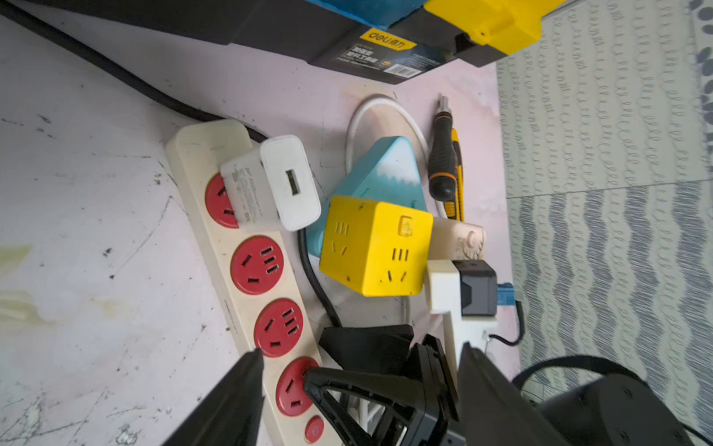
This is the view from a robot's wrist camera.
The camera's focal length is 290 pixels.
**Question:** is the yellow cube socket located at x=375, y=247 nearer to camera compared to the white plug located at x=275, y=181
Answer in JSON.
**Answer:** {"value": false}

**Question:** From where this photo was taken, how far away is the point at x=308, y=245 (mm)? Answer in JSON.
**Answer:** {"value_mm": 246}

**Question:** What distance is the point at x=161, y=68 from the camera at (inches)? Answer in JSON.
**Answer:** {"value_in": 7.6}

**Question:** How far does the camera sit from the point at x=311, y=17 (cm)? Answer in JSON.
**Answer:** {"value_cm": 19.0}

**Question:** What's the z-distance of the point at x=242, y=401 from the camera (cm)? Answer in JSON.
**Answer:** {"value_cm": 8.1}

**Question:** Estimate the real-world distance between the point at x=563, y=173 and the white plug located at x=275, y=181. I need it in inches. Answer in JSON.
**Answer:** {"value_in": 23.4}

